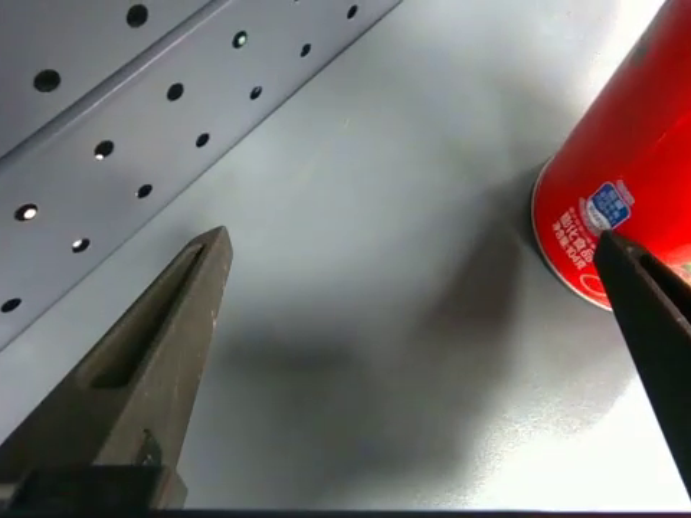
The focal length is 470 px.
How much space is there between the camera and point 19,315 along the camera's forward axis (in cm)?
16.7

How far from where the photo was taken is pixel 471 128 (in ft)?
0.608

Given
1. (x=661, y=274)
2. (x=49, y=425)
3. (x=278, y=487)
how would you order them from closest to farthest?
1. (x=49, y=425)
2. (x=661, y=274)
3. (x=278, y=487)

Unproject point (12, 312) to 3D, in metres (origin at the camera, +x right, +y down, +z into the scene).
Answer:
(-0.108, 0.018, 0.163)

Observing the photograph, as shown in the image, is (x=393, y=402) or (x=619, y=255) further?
(x=393, y=402)

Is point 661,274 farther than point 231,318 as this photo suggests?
No

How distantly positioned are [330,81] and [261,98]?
0.032 meters

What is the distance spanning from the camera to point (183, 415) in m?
0.100

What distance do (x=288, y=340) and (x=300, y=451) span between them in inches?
1.44

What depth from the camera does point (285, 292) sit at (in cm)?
17.3

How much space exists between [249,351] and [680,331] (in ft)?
0.418

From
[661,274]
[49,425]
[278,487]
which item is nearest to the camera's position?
[49,425]

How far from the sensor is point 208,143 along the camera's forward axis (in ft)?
0.580

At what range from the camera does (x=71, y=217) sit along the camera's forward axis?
0.498 ft

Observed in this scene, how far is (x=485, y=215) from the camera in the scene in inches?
6.86

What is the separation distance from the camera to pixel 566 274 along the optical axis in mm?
155

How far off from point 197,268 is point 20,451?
5.0 cm

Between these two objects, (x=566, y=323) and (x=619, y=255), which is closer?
(x=619, y=255)

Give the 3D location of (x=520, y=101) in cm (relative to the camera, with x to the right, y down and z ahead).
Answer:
(7.1, -6.3, 18.7)

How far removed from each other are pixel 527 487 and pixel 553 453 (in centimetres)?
1.4

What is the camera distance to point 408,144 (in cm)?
18.7

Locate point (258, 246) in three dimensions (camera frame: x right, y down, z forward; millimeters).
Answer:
(-32, -4, 180)
